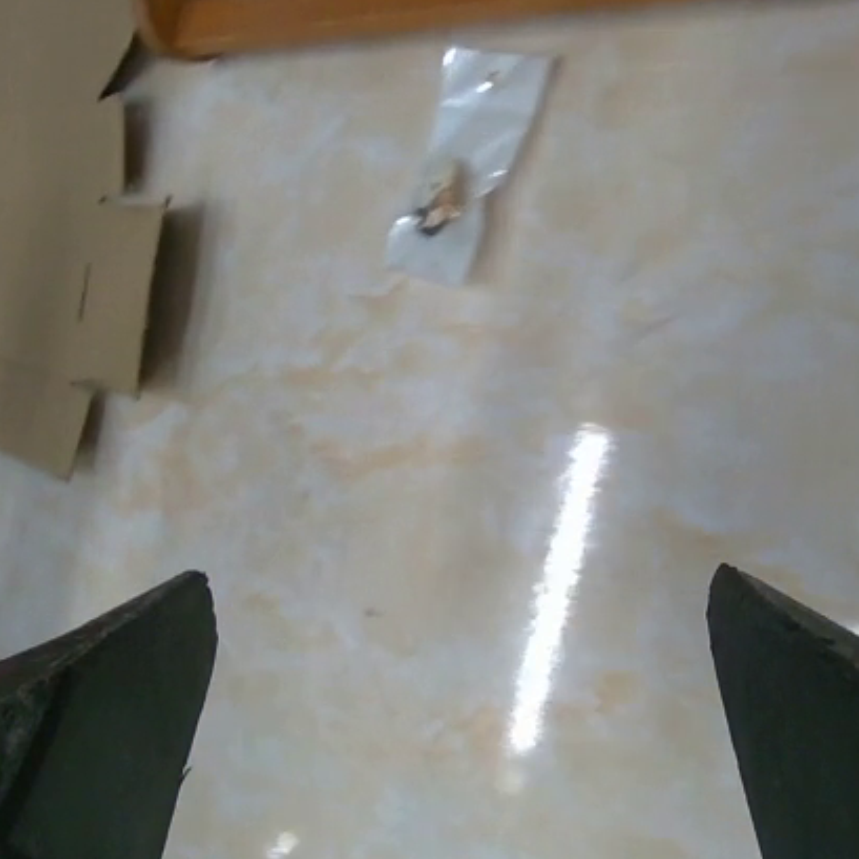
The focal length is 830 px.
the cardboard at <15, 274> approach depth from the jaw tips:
30.1 centimetres
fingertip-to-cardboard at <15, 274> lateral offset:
25.9 centimetres to the left
